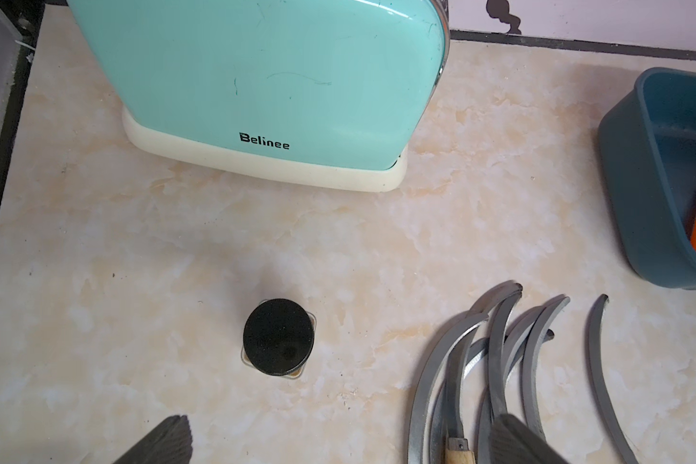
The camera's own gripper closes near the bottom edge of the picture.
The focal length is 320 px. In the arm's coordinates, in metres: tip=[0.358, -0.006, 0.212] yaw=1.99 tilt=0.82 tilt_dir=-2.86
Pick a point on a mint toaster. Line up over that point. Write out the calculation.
Mint toaster: at (261, 67)
Where the gripper would land: (304, 394)
Offset right in the image ≈ -0.039 m
Offset up in the image ≈ 0.190 m
Image right, in the arm's axes = (cos(yaw), sin(yaw)) = (cos(1.99), sin(1.99)) = (-0.407, 0.913)
Image up, in the arm's axes = (-sin(yaw), cos(yaw)) = (-0.913, -0.407)
Move = offset right × image right + offset up × image up = -0.039 × (-0.407, 0.913) + 0.190 × (-0.913, -0.407) = (-0.158, -0.113) m
Target = tip + move = (0.358, -0.006) + (-0.158, -0.113) = (0.200, -0.119) m
Length of the move = √((-0.158)² + (-0.113)²) = 0.194 m
Already lined up (within 0.02 m)? 0.194 ≥ 0.02, so no
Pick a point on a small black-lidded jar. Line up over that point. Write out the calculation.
Small black-lidded jar: at (277, 337)
Where the gripper would land: (304, 394)
Offset right in the image ≈ -0.022 m
Offset up in the image ≈ 0.035 m
Image right, in the arm's axes = (cos(yaw), sin(yaw)) = (cos(1.99), sin(1.99)) = (-0.407, 0.913)
Image up, in the arm's axes = (-sin(yaw), cos(yaw)) = (-0.913, -0.407)
Move = offset right × image right + offset up × image up = -0.022 × (-0.407, 0.913) + 0.035 × (-0.913, -0.407) = (-0.023, -0.034) m
Target = tip + move = (0.358, -0.006) + (-0.023, -0.034) = (0.335, -0.040) m
Length of the move = √((-0.023)² + (-0.034)²) = 0.041 m
Already lined up (within 0.02 m)? 0.041 ≥ 0.02, so no
